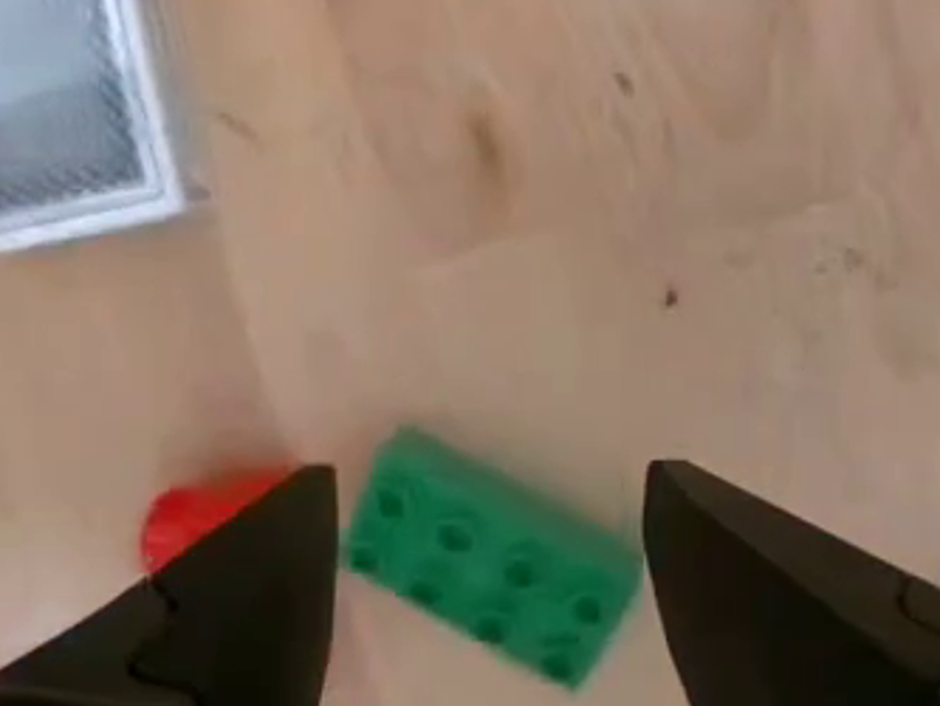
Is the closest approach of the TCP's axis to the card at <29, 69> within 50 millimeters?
nope
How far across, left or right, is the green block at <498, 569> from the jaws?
12 millimeters to the right
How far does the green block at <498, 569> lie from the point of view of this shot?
205 millimeters
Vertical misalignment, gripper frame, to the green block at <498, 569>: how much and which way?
64 millimeters down
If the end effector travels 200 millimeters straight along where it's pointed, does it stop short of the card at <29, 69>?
nope
